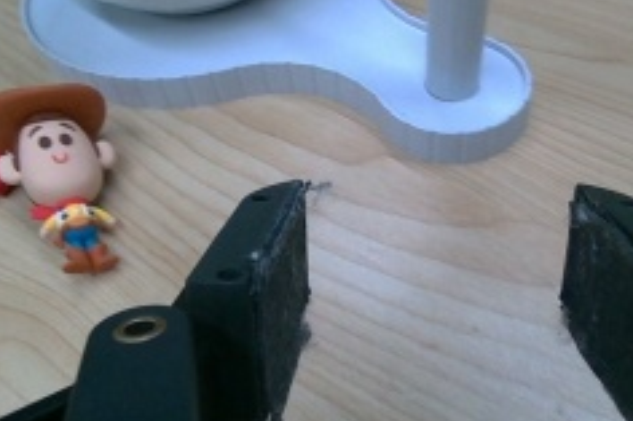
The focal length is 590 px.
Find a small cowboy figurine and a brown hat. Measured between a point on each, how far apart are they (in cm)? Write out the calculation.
Small cowboy figurine: pixel (38, 122), depth ≈ 19.7 cm
Brown hat: pixel (73, 100), depth ≈ 20.2 cm
Difference across the image ≈ 1.2 cm
Depth difference = 20.2 - 19.7 = 0.5 cm
Distance = √(difference across the image² + depth difference²) = √(1.2² + 0.5²) = 1.3 cm
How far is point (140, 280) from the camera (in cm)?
18.7
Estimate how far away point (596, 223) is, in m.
0.09
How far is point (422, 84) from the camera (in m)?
0.22
